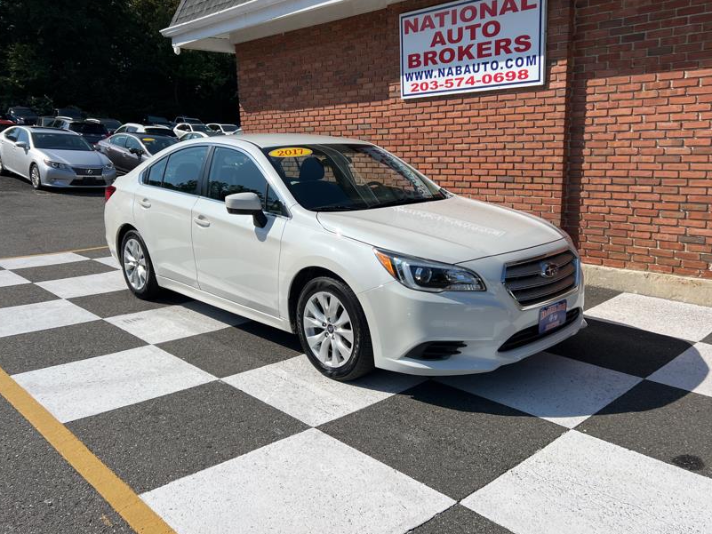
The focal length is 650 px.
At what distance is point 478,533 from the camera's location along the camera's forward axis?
9.06 feet

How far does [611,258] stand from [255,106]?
699 centimetres

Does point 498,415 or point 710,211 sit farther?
point 710,211

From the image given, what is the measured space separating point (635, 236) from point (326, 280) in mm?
3940

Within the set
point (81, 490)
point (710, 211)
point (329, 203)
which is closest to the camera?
point (81, 490)

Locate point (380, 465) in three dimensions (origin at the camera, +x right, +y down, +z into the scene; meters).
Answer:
(0.12, 1.03, 3.34)

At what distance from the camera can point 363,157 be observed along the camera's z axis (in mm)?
5503

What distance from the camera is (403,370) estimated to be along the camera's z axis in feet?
13.1

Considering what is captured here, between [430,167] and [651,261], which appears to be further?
[430,167]

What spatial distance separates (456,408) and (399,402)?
0.36 metres

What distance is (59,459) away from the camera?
3.40 metres

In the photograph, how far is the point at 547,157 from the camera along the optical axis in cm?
718

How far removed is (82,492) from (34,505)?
0.20 meters

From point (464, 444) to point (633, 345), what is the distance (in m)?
2.29

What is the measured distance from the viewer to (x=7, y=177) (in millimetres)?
18000

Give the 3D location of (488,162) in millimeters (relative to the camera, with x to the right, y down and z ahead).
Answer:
(1611, -1274, 7836)

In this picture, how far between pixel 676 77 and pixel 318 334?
4370mm

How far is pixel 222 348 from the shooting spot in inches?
202

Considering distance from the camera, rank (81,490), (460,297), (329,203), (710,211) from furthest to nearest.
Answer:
(710,211)
(329,203)
(460,297)
(81,490)

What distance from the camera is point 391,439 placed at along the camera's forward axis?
3.61 meters

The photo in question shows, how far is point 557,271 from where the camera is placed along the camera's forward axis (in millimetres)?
4328

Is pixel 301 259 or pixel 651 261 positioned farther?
pixel 651 261

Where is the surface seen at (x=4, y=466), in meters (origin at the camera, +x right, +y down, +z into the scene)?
(-1.79, 1.02, 3.35)
